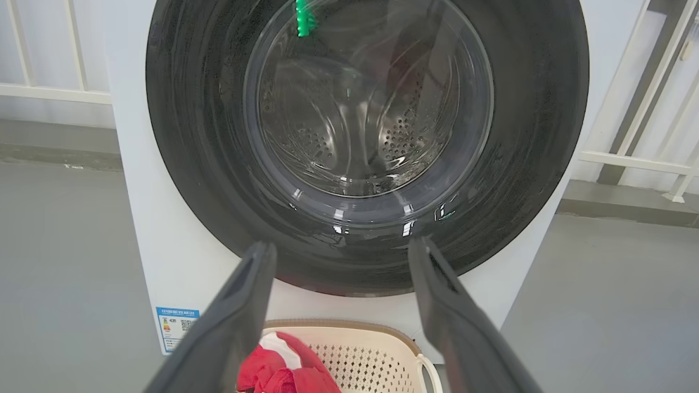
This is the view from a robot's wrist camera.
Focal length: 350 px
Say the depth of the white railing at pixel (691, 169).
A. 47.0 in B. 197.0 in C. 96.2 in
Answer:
A
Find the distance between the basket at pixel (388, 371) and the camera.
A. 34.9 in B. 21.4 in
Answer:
B
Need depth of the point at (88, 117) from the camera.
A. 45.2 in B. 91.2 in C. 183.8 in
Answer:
A
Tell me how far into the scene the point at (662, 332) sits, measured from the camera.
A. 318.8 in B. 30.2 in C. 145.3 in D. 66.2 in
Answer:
B
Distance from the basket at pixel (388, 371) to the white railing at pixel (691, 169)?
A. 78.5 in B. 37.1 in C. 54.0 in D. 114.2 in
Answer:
C
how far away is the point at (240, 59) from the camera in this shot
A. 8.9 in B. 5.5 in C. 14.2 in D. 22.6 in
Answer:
C
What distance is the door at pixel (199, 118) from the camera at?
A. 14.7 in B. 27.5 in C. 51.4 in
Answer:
A
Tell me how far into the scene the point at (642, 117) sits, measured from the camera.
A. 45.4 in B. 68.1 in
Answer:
A
